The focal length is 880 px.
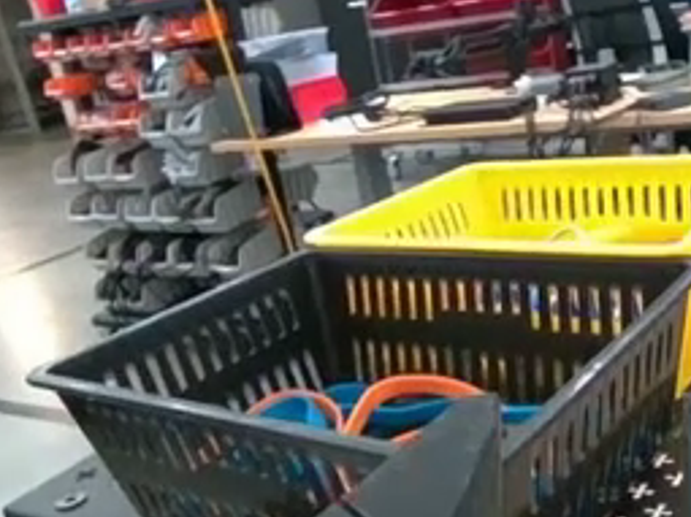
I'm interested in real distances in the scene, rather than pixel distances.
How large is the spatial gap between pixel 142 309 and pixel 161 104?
859mm

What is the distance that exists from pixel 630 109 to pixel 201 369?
1.919 meters

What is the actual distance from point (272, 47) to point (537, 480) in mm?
2719

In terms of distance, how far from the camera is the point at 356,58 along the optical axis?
17.309 ft

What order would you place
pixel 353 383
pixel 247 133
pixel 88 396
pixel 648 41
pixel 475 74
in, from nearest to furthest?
pixel 88 396
pixel 353 383
pixel 247 133
pixel 475 74
pixel 648 41

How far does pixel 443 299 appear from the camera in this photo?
29.1cm

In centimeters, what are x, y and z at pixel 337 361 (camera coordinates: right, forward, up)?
(-0.2, 32.7, -3.8)

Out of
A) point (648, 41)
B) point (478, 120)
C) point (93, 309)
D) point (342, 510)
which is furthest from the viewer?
point (93, 309)

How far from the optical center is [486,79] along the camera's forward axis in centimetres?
286.7

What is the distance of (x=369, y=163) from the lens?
9.748 ft

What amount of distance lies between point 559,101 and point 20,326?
2.646 meters

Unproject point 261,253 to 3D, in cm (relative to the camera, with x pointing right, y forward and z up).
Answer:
(-27.1, 313.5, 1.6)

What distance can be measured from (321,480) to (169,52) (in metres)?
2.988

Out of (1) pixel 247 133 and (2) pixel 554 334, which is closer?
(2) pixel 554 334

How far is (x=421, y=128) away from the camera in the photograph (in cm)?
234.7

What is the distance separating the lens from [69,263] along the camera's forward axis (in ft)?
15.754

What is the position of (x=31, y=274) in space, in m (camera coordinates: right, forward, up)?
(-1.543, 4.796, -0.088)

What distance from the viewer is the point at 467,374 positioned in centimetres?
29.2

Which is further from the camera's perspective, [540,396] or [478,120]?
[478,120]

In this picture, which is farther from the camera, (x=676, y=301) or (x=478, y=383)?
(x=478, y=383)

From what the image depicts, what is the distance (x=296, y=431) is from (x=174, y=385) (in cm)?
10.3

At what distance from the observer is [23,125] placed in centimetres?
625.0

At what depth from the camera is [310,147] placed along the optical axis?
8.498ft
